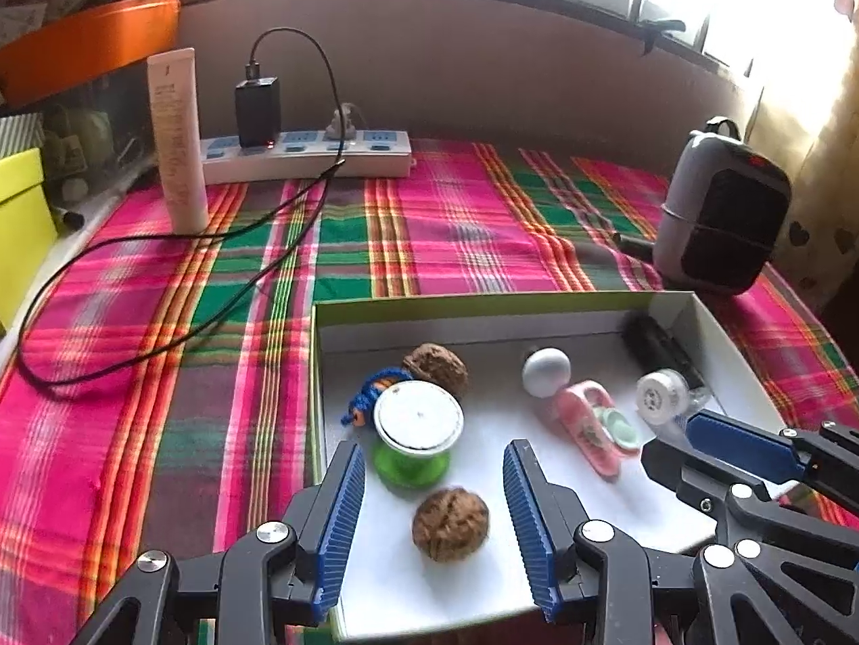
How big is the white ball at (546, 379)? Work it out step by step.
True size: about 2.6 cm
Edges: (546, 347), (546, 398)
Size in the image = 398 - 347 = 51 px
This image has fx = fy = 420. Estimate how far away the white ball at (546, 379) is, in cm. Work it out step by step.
Depth = focal length * true size / size in the image = 420 * 2.6 / 51 = 21.4 cm
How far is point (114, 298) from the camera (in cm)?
22.5
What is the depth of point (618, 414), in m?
0.181
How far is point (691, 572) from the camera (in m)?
0.063
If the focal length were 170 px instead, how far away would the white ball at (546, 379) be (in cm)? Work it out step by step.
Depth = focal length * true size / size in the image = 170 * 2.6 / 51 = 8.7 cm
